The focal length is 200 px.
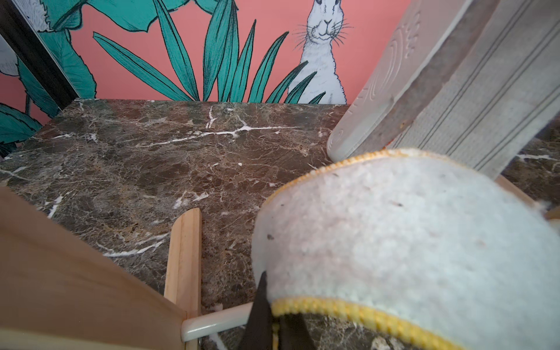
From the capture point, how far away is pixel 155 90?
16.93 inches

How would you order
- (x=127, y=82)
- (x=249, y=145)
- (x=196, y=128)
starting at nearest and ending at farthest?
(x=249, y=145) < (x=196, y=128) < (x=127, y=82)

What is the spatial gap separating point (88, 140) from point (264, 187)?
0.31 metres

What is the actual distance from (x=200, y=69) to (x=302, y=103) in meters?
0.23

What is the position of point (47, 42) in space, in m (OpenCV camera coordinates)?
(-0.422, -0.221, 0.362)

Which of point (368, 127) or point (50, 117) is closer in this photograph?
point (368, 127)

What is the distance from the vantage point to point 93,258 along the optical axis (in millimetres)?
76

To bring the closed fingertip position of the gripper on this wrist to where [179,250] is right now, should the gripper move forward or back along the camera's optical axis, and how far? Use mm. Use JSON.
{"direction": "forward", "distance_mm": 107}

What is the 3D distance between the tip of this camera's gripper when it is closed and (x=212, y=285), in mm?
130

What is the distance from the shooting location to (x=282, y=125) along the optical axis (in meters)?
0.37

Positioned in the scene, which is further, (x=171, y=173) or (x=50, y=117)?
(x=50, y=117)

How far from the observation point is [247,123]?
0.37 m

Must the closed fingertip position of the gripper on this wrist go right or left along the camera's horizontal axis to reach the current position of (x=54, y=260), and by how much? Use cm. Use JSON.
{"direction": "left", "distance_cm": 6.8}

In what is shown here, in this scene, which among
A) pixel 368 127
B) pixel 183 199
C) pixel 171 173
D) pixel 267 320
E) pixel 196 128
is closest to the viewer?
pixel 267 320

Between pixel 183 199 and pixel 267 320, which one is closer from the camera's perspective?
pixel 267 320

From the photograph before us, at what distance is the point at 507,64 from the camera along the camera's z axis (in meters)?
0.10

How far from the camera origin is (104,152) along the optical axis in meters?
0.31

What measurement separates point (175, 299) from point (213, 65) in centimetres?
38.1

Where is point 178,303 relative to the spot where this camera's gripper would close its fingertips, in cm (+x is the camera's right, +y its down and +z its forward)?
(-8.5, 6.0, 7.7)

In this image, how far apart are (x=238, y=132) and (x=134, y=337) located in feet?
0.95

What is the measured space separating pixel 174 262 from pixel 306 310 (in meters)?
0.18

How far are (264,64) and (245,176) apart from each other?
0.795 feet

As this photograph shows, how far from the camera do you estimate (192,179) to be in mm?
278

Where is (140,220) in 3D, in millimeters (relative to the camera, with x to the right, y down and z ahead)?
(-162, 57, 237)

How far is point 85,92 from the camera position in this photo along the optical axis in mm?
431

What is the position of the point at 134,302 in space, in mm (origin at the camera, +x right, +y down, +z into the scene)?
(-70, 62, 97)

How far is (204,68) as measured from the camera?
0.40 meters
